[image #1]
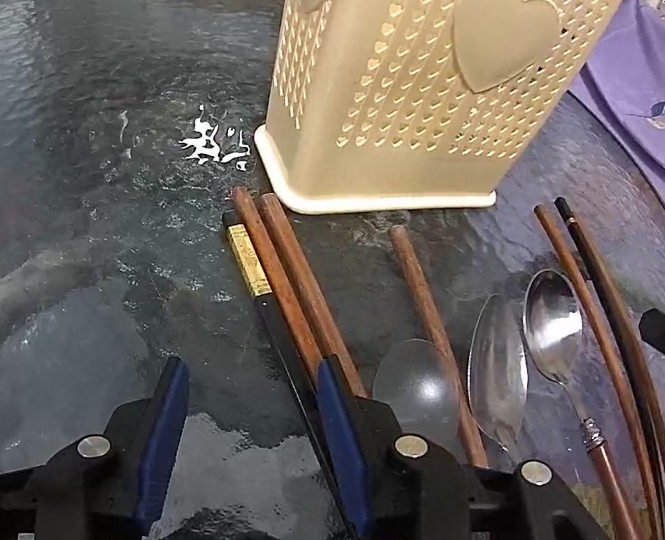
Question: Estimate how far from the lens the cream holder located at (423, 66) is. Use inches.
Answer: 5.6

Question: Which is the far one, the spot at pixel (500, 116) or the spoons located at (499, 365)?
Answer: spot at pixel (500, 116)

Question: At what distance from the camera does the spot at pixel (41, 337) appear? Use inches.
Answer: 4.7

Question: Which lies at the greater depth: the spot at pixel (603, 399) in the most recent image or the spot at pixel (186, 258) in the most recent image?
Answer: spot at pixel (603, 399) in the most recent image

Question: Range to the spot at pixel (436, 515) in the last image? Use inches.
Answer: 2.4

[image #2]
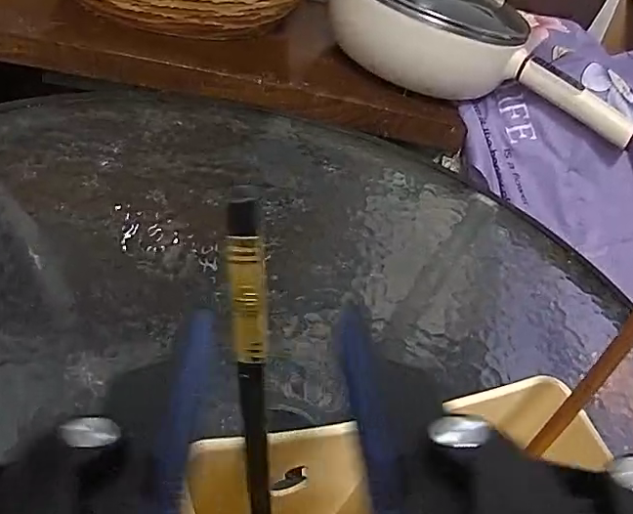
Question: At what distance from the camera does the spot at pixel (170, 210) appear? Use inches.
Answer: 18.2

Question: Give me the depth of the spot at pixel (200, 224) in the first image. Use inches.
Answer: 6.6

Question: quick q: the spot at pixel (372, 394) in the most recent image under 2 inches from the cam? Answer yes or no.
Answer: no

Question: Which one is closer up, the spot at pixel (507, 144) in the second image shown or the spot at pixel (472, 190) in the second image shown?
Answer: spot at pixel (472, 190) in the second image shown

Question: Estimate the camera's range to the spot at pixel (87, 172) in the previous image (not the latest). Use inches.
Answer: 6.6

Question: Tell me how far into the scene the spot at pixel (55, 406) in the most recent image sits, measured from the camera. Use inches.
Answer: 12.2

